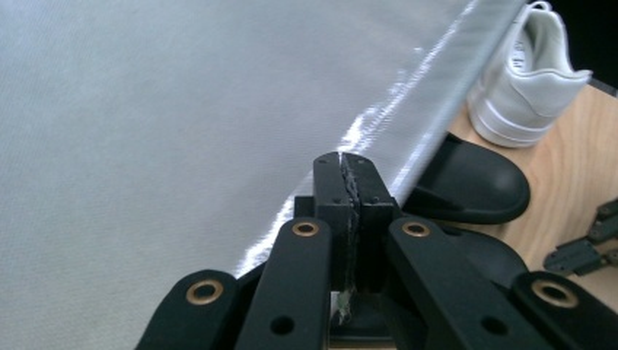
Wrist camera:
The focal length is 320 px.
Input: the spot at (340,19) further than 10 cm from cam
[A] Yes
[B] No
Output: [A] Yes
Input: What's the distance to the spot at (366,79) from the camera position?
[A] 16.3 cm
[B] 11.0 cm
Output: [A] 16.3 cm
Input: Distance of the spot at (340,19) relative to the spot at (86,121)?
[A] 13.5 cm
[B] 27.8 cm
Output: [A] 13.5 cm
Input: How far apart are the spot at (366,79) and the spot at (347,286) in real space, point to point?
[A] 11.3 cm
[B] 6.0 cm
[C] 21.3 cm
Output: [A] 11.3 cm
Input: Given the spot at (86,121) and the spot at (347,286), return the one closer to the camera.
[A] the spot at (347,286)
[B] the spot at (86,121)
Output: [A] the spot at (347,286)
